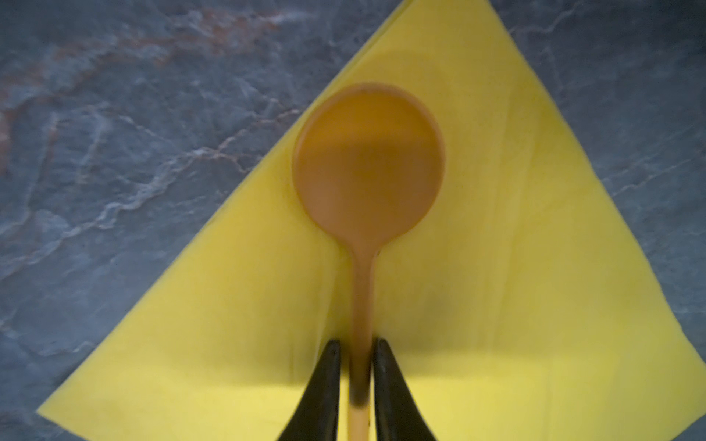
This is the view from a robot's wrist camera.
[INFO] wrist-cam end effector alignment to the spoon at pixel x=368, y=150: 5 mm to the right and 71 mm up
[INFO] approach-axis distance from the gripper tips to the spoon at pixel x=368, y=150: 7 mm
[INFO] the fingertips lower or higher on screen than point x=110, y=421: higher
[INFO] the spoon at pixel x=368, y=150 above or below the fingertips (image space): above
